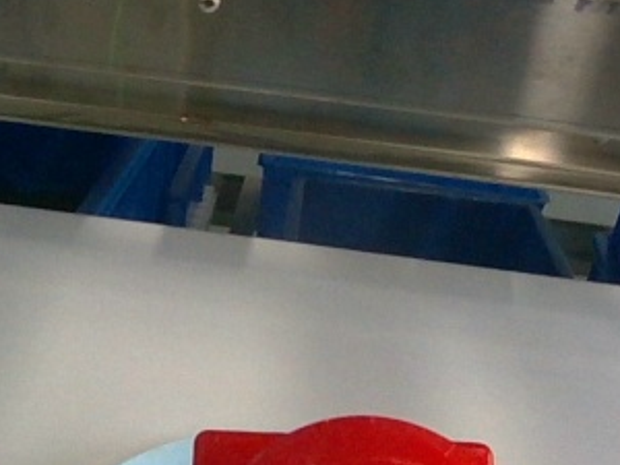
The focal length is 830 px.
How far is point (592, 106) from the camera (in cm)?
40.6
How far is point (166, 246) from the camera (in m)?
0.505
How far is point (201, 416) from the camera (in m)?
0.402
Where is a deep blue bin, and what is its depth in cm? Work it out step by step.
Location: (474, 211)
Edge pixels: (262, 195), (551, 233)
Size in pixels = sqrt((551 - 262)^2 + (233 - 195)^2) = 291 px
True size: about 39.6 cm
Distance from the camera = focal length * true size / size in pixels = 830 * 39.6 / 291 = 112.9 cm
